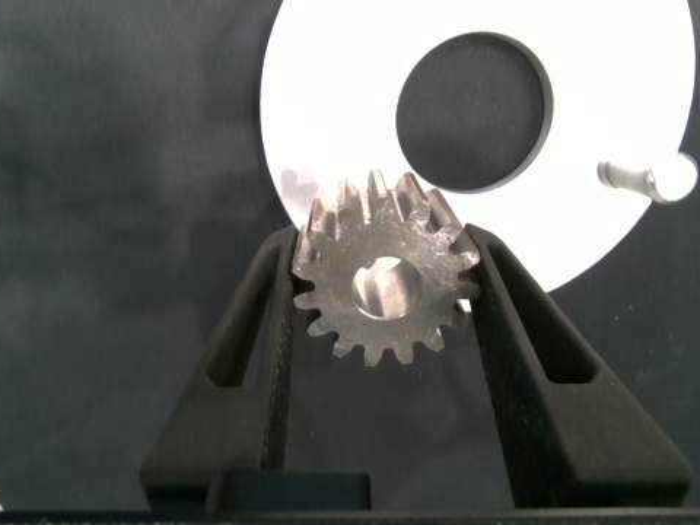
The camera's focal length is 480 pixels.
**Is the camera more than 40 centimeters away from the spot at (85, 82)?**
No

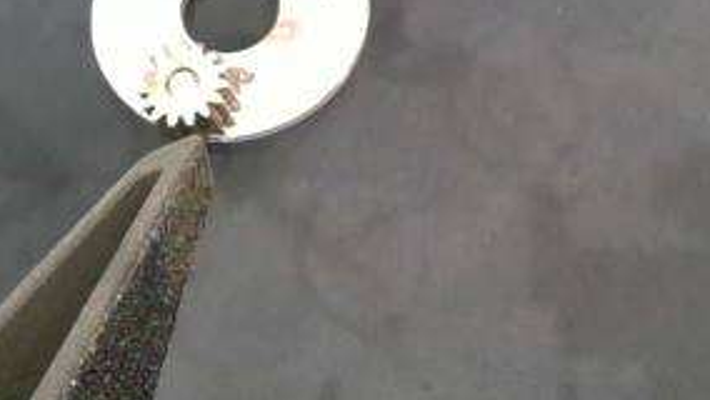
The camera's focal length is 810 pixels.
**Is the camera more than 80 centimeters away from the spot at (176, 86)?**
No

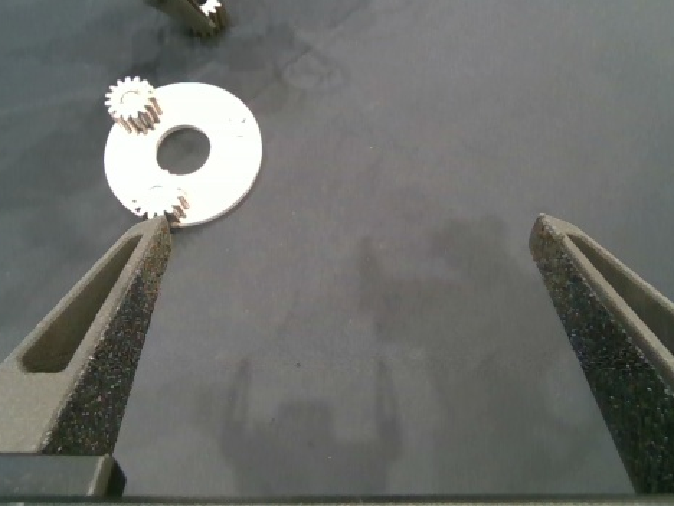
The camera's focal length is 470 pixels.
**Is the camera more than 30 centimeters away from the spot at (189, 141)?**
Yes

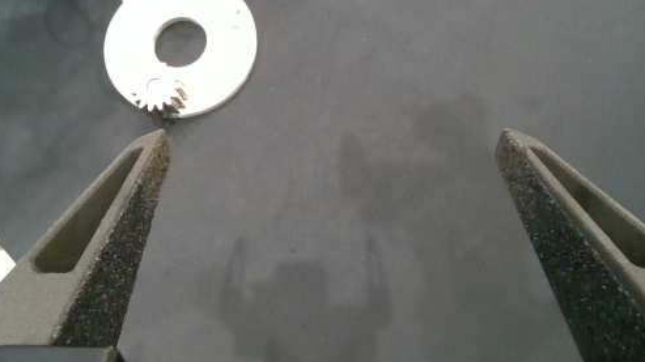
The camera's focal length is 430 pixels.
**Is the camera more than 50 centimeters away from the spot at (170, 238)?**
No

